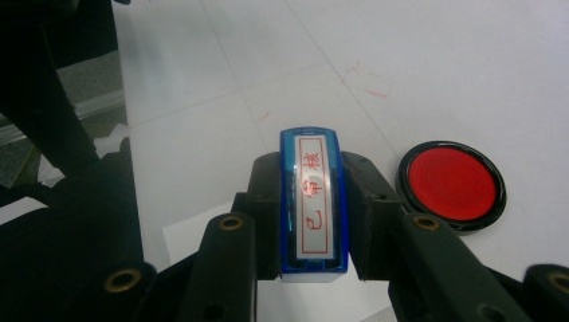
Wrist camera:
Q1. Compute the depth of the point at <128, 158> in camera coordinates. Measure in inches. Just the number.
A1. 13.7

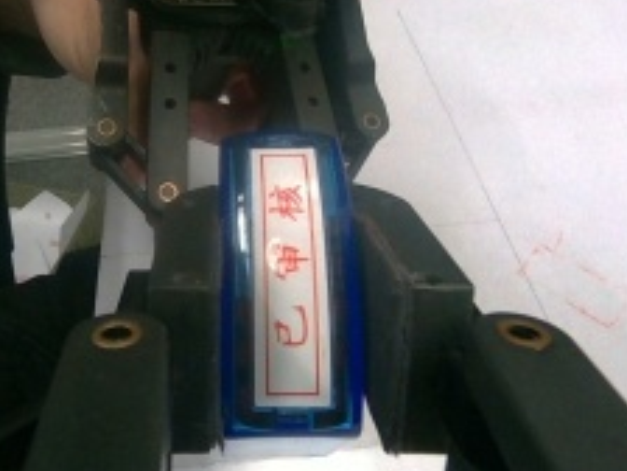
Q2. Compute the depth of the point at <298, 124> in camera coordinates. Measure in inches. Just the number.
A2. 6.5

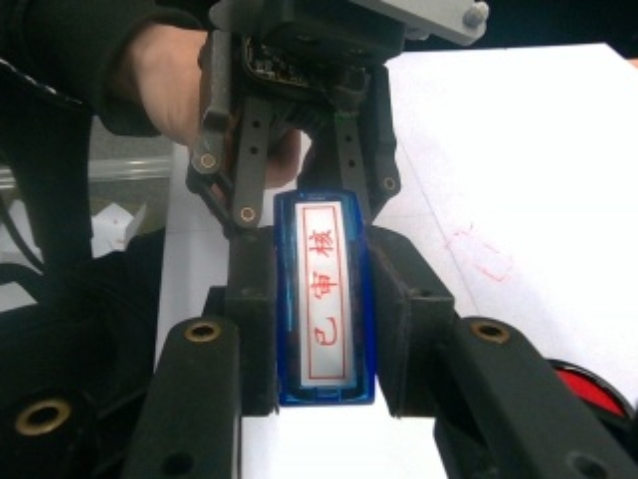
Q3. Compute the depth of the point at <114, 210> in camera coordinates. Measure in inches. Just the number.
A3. 45.1

